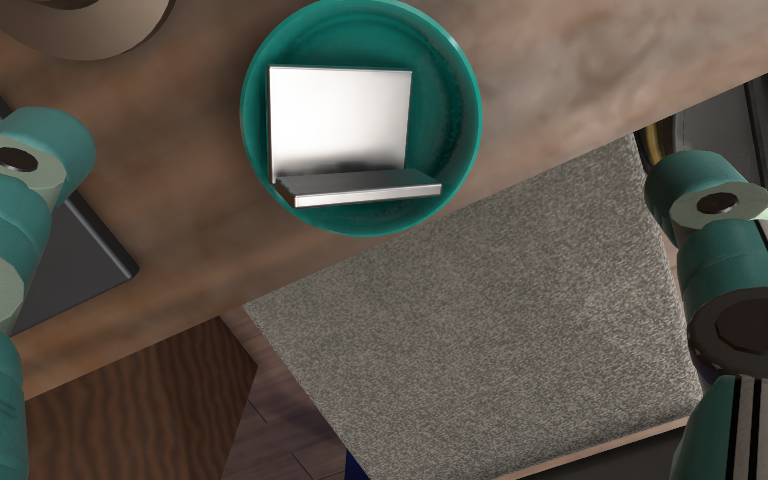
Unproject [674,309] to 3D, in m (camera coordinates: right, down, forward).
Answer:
(0.371, 0.089, 0.643)

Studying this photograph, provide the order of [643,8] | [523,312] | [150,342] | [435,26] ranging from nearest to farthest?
[435,26] → [643,8] → [150,342] → [523,312]

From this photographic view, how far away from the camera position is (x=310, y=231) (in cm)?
30.2

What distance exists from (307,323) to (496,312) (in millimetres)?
242

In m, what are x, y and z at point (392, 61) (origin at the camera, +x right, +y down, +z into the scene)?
(0.004, -0.088, 0.249)

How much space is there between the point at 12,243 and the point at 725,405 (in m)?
0.100

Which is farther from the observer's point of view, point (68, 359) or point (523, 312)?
point (523, 312)

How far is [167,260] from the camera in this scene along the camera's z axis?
12.24 inches

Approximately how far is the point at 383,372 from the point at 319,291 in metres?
0.152

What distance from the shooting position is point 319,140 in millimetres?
236

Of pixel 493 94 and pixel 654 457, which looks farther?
pixel 654 457

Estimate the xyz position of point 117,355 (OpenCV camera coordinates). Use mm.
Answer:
(-182, 79, 344)

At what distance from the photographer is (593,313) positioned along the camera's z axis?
642 mm

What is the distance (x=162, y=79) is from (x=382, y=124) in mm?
119

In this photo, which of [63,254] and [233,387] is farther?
[233,387]

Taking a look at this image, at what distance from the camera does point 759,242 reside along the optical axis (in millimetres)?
81

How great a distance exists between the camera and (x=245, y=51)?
10.11 inches

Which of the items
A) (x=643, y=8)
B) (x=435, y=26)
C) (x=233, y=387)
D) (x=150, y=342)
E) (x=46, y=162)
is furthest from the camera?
(x=233, y=387)

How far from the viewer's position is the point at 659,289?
626 millimetres

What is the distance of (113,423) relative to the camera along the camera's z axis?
0.817 metres

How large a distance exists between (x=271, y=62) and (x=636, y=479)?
71.2 centimetres

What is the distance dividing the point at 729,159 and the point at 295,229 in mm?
779

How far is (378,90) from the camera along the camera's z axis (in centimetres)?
23.9
